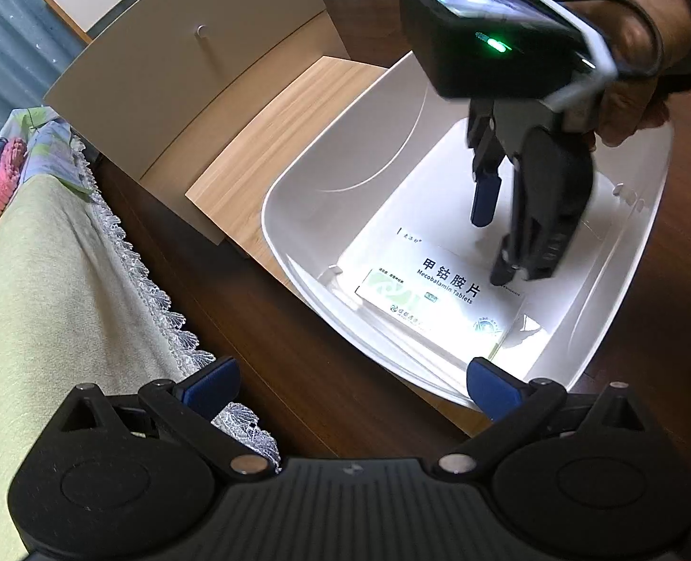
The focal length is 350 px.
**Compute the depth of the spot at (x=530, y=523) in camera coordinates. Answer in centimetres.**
Maybe 4.1 cm.

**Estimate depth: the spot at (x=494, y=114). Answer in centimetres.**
That's 16.9 cm.

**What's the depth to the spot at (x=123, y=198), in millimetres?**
Somewhere near 1056 mm.

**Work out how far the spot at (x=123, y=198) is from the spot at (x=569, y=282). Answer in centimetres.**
They're about 128.2 cm apart.

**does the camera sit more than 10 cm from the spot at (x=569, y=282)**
Yes

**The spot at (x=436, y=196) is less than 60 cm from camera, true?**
Yes

